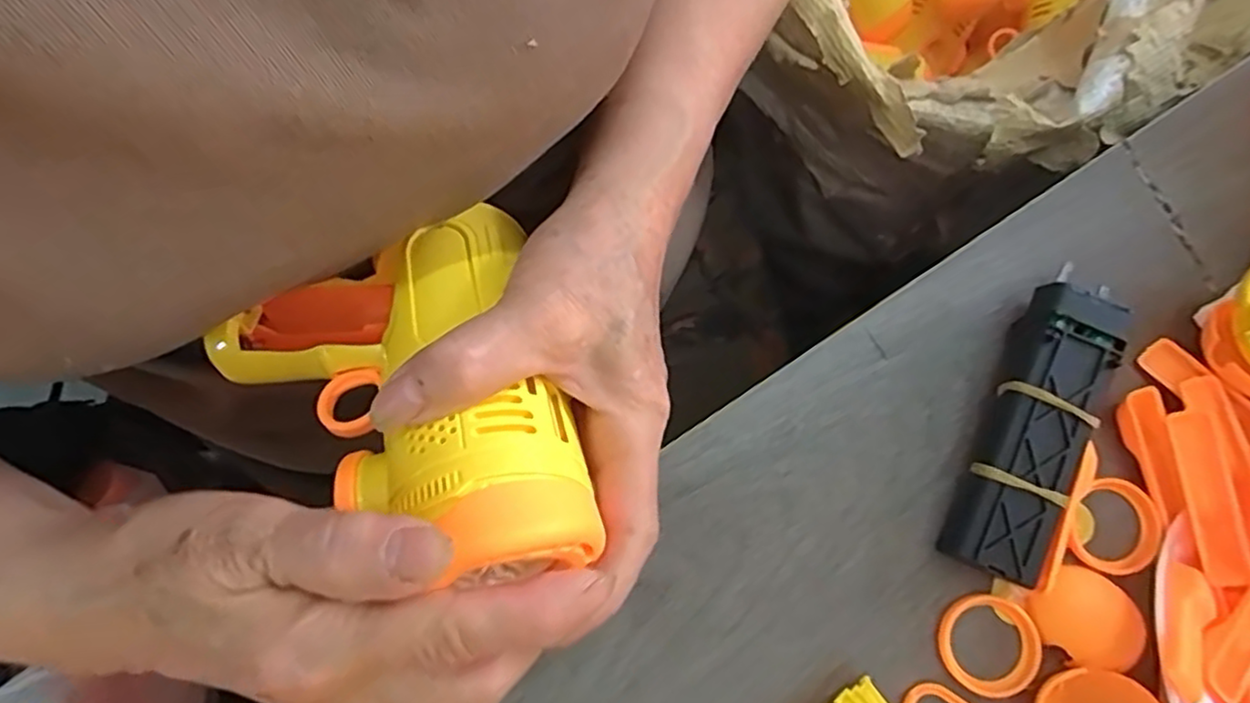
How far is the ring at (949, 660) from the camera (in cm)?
25.2
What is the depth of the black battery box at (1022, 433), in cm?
25.6
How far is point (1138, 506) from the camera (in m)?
0.26
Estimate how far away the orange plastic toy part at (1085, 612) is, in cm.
25.0
